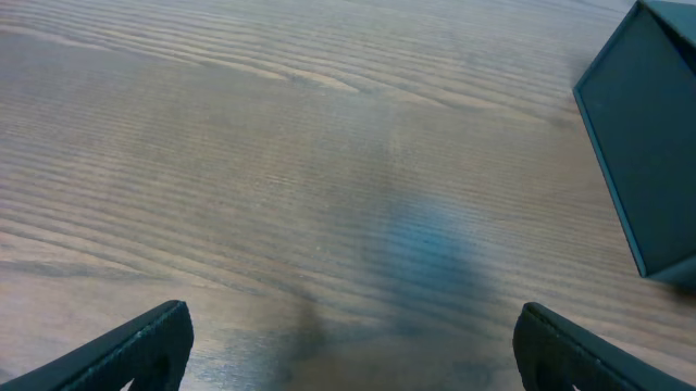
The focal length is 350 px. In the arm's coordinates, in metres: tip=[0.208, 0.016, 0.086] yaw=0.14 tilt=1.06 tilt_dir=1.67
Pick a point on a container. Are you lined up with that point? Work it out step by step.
Container: at (653, 141)
Spot straight below the gripper: (332, 375)
Gap right in the picture ~ 0.198 m
Gap up in the picture ~ 0.132 m
Picture right, in the arm's axes = (cos(yaw), sin(yaw)) = (cos(0.14), sin(0.14)) = (0.990, 0.140)
Picture up, in the arm's axes = (-sin(yaw), cos(yaw)) = (-0.140, 0.990)
Move = gap right * picture right + gap up * picture up = 0.198 * (0.990, 0.140) + 0.132 * (-0.140, 0.990) = (0.178, 0.158) m
Goal = tip + move = (0.208, 0.016) + (0.178, 0.158) = (0.386, 0.174) m
Length of the move = sqrt(0.178**2 + 0.158**2) = 0.238 m
Lined up (within 0.02 m)? 0.238 >= 0.02, so no
